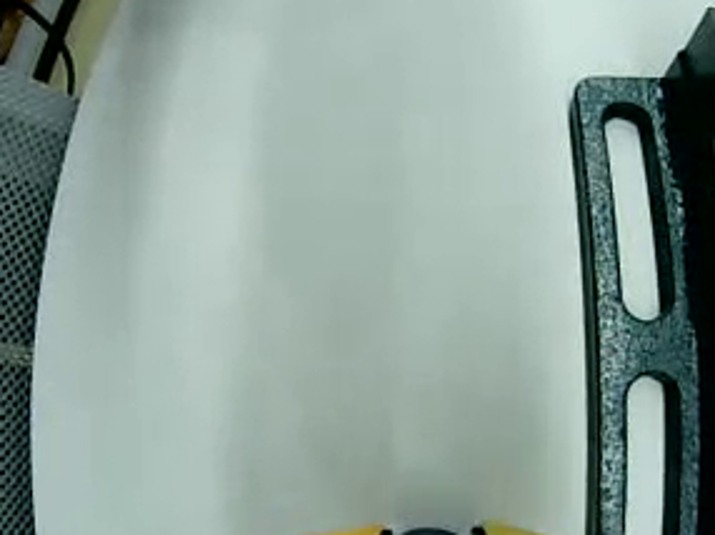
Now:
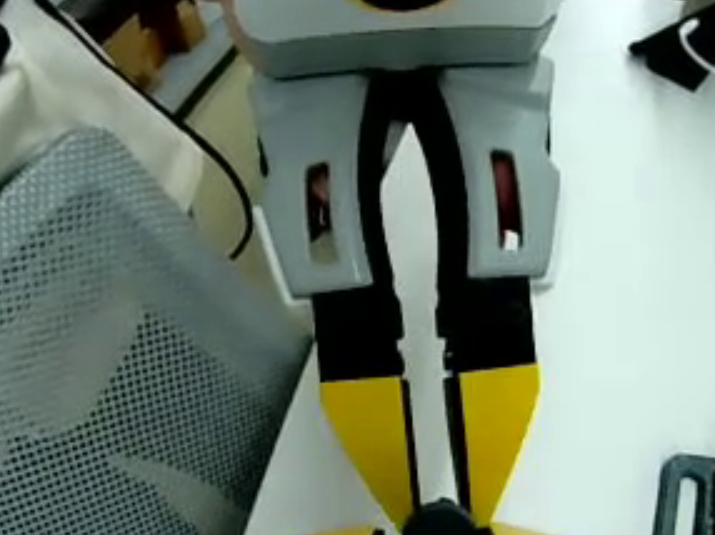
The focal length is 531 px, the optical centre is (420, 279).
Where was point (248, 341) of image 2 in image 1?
[6, 131]
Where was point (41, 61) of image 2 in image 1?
moved
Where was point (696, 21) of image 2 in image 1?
out of view
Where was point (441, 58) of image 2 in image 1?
out of view
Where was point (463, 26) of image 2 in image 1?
out of view
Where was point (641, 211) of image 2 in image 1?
out of view
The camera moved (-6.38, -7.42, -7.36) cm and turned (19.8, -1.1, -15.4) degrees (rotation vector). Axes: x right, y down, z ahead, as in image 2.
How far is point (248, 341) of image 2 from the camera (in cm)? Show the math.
Match in image 1: (6, 131)
Lens distortion: too large to triangulate
Depth ≈ 25.4 cm
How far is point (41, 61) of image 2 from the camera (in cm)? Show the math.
Match in image 1: it moved, so can't triangulate
Depth ≈ 15.9 cm
